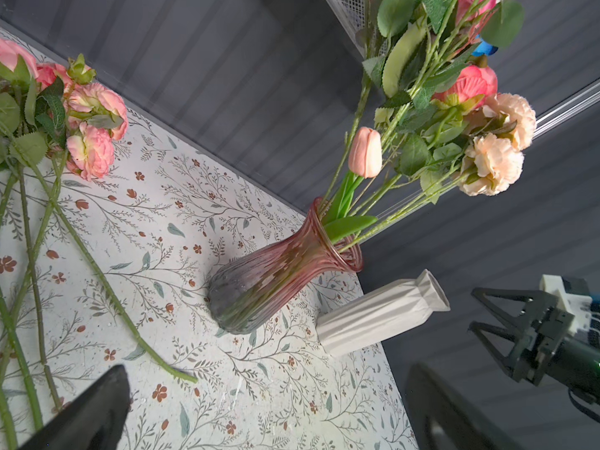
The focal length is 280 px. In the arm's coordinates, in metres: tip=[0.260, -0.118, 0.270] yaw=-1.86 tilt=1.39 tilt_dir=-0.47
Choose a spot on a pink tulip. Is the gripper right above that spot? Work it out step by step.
Pink tulip: at (366, 147)
Going straight down, the gripper lands: below the picture
Error right in the picture ≈ 0.093 m
Error up in the picture ≈ 0.209 m
Picture right, in the arm's axes = (cos(yaw), sin(yaw)) = (cos(-1.86), sin(-1.86)) = (-0.285, -0.958)
Picture up, in the arm's axes = (-sin(yaw), cos(yaw)) = (0.958, -0.285)
Move = error right × picture right + error up × picture up = 0.093 × (-0.285, -0.958) + 0.209 × (0.958, -0.285) = (0.174, -0.149) m
Goal = tip + move = (0.260, -0.118) + (0.174, -0.149) = (0.434, -0.267) m
Distance to move = √(0.174² + (-0.149)²) = 0.229 m
Lined up (within 0.02 m)? 0.229 ≥ 0.02, so no
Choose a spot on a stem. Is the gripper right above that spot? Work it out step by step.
Stem: at (173, 372)
Going straight down, the gripper lands: below the picture
Error right in the picture ≈ 0.082 m
Error up in the picture ≈ 0.094 m
Picture right, in the arm's axes = (cos(yaw), sin(yaw)) = (cos(-1.86), sin(-1.86)) = (-0.285, -0.958)
Picture up, in the arm's axes = (-sin(yaw), cos(yaw)) = (0.958, -0.285)
Move = error right × picture right + error up × picture up = 0.082 × (-0.285, -0.958) + 0.094 × (0.958, -0.285) = (0.067, -0.105) m
Goal = tip + move = (0.260, -0.118) + (0.067, -0.105) = (0.327, -0.223) m
Distance to move = √(0.067² + (-0.105)²) = 0.125 m
Lined up (within 0.02 m)? 0.125 ≥ 0.02, so no
